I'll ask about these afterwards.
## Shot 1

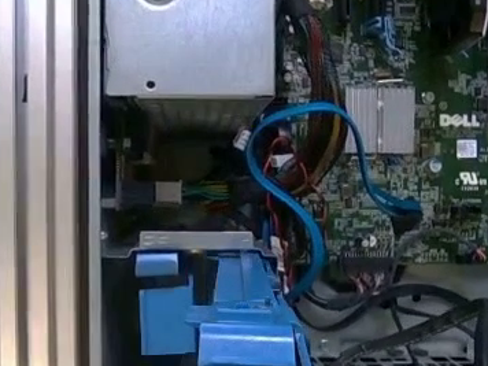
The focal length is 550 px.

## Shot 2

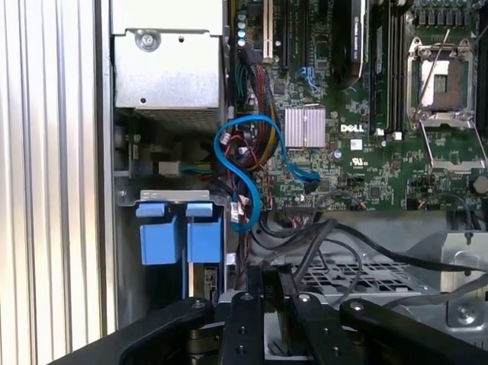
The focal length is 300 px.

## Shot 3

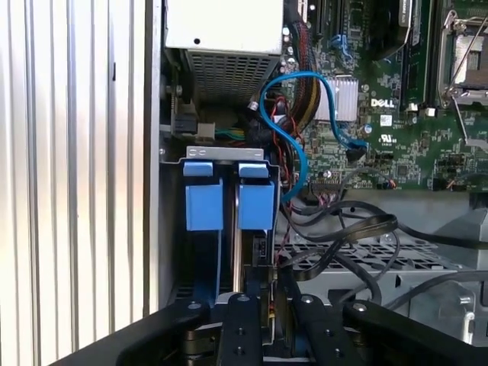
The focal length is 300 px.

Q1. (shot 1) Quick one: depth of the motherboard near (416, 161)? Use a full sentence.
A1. The range from the camera to the motherboard near (416, 161) is 35.7 centimeters.

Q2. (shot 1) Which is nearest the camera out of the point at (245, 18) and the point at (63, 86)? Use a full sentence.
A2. Looking at the point at (245, 18) and the point at (63, 86), what sits nearer the lens is the point at (245, 18).

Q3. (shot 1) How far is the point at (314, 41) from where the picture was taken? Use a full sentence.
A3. The point at (314, 41) is at a depth of 28.1 centimeters.

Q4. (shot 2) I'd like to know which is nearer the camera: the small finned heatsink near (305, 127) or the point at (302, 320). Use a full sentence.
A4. Weighing the small finned heatsink near (305, 127) against the point at (302, 320) for camera distance, the nearer is the point at (302, 320).

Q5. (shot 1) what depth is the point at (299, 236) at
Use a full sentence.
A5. From where the picture was taken, the point at (299, 236) is about 29.2 centimeters away.

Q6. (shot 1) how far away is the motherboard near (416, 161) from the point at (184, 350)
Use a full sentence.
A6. Between the point at (184, 350) and the motherboard near (416, 161), the distance is 21.5 centimeters.

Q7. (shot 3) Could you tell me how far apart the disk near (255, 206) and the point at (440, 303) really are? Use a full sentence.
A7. The 3D distance between the disk near (255, 206) and the point at (440, 303) comes to 15.9 centimeters.

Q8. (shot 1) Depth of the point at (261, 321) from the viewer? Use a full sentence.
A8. The estimated depth of the point at (261, 321) from the camera is 12.8 centimeters.

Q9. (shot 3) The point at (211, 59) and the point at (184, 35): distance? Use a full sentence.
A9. The real-world distance between the point at (211, 59) and the point at (184, 35) is approximately 1.9 centimeters.

